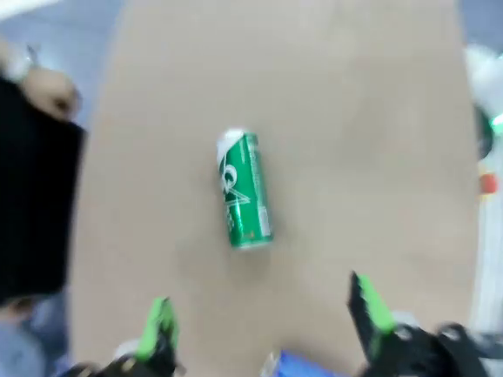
Q: How far from the camera would you say the green can is? [m]
A: 0.346 metres
Q: Report the longest visible dimension of the green can. [m]
A: 0.136 metres
Q: Width across the green can, please. [m]
A: 0.050 metres
